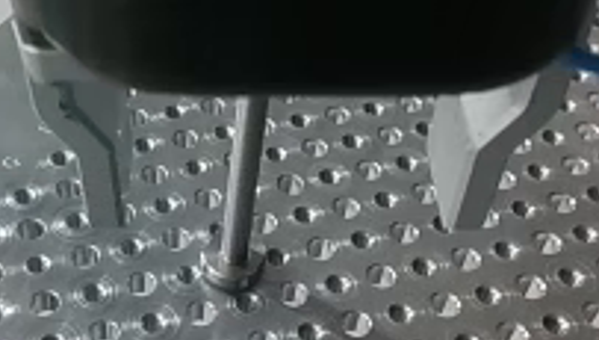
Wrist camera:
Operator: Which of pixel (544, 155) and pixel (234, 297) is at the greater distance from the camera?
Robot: Pixel (544, 155)
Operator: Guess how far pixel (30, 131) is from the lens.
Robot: 0.301 metres
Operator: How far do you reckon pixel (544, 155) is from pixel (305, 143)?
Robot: 0.084 metres
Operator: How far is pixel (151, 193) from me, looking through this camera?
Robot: 0.288 metres
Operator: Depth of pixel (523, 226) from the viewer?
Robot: 0.300 metres
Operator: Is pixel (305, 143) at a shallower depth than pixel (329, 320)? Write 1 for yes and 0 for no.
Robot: 0
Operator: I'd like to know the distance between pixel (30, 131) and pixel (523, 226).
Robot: 0.167 metres
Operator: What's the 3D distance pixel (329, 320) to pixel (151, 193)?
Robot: 0.071 metres
